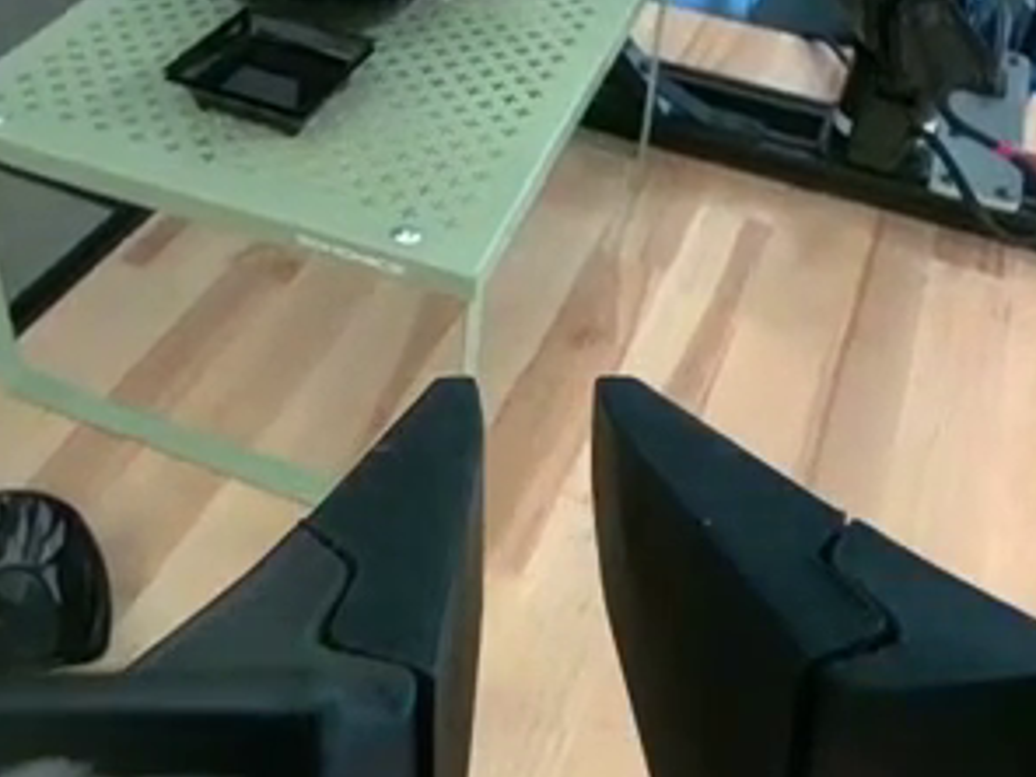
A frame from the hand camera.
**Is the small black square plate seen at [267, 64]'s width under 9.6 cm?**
Yes.

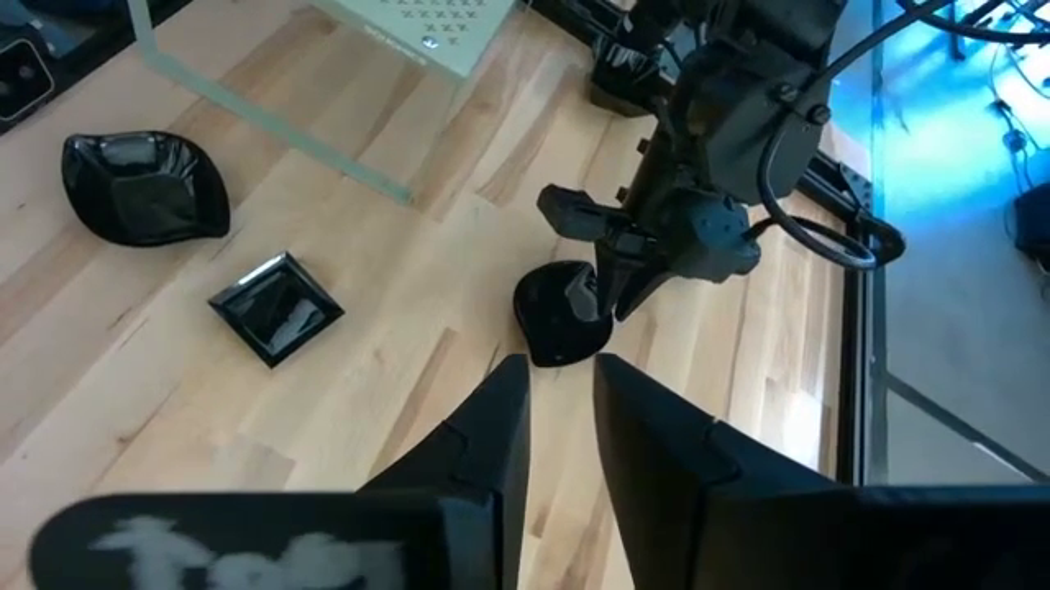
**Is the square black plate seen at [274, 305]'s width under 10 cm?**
Yes.

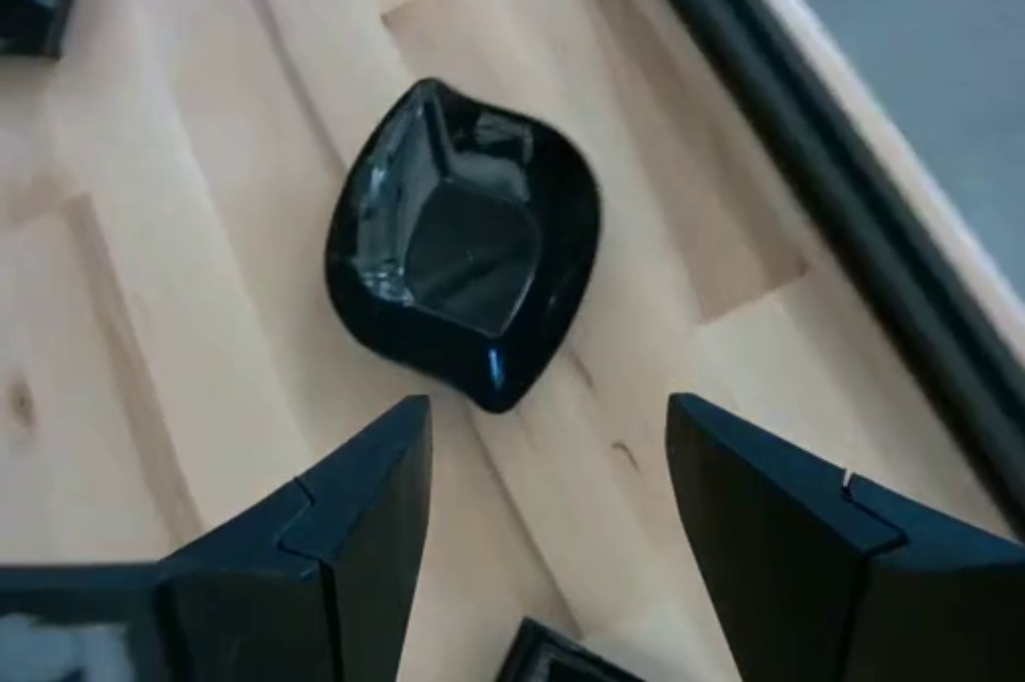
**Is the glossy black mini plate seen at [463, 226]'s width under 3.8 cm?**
No.

